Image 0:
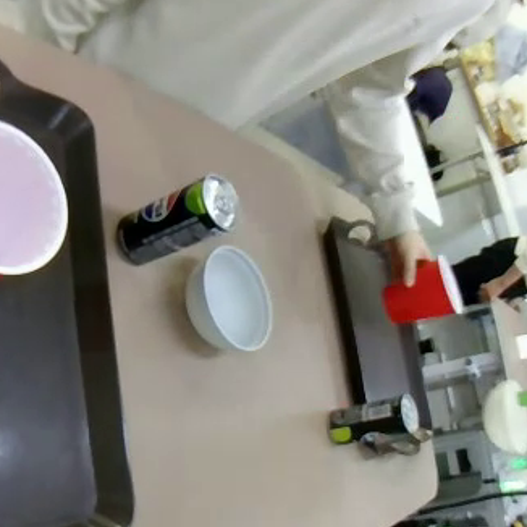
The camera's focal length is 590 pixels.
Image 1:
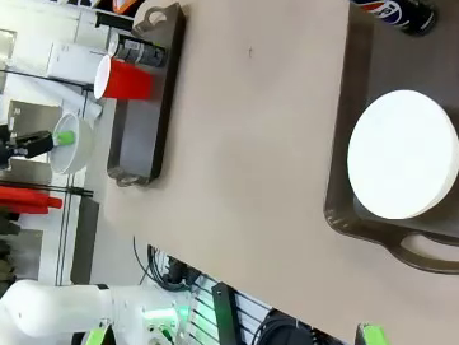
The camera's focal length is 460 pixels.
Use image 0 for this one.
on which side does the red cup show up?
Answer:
Right.
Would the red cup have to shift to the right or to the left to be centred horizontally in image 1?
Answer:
Right.
